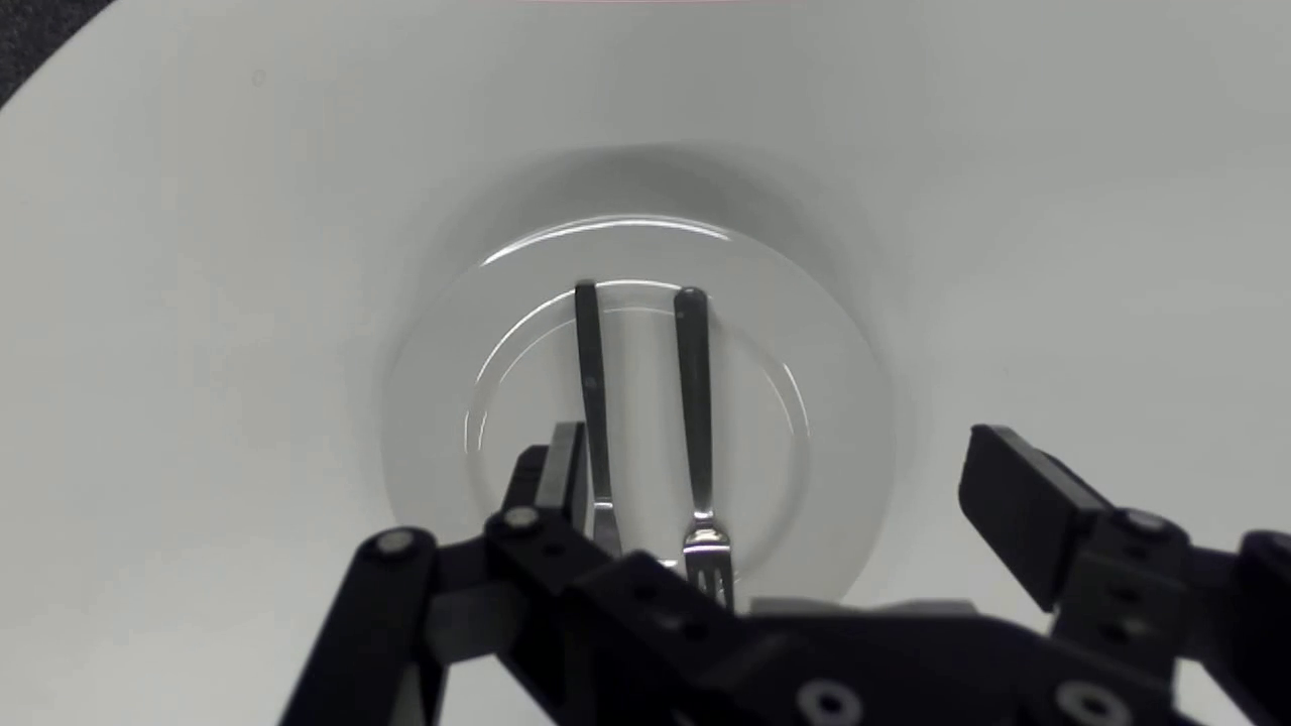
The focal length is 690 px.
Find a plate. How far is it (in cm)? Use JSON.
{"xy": [481, 389], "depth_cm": 35.4}
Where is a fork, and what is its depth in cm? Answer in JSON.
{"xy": [706, 546], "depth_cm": 36.8}
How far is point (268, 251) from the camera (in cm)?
35.0
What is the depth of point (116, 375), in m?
0.370
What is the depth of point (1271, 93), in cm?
31.1
